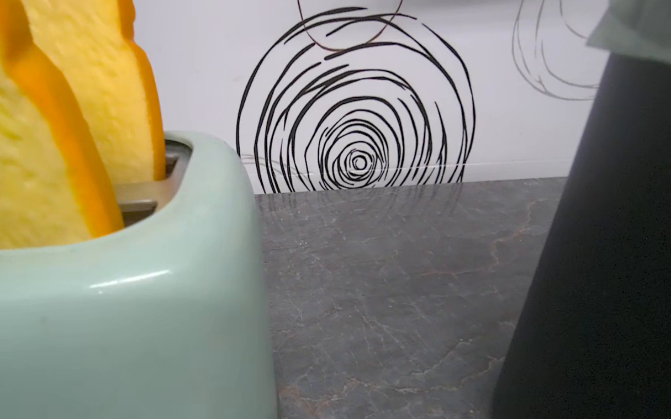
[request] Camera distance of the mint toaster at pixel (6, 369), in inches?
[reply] Close to 3.0 in.
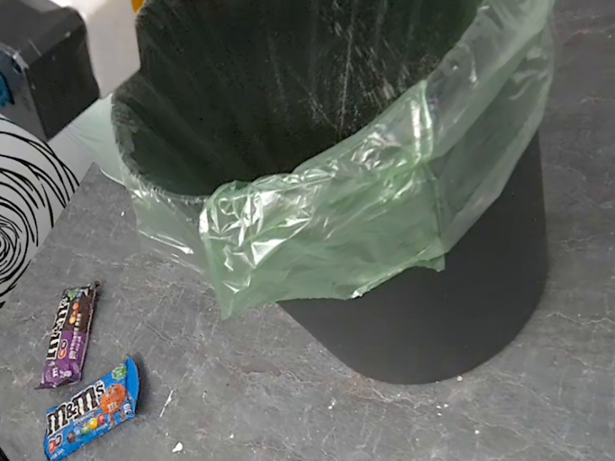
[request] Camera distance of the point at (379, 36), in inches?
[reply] Close to 14.8 in.
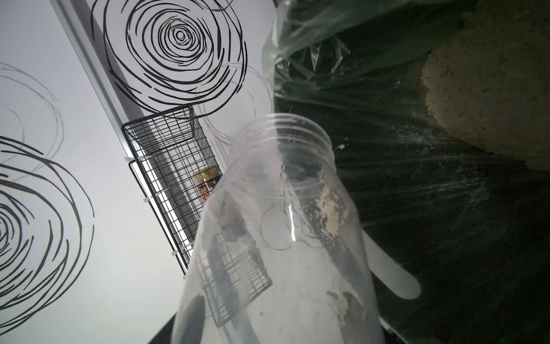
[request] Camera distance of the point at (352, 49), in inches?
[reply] Close to 4.2 in.
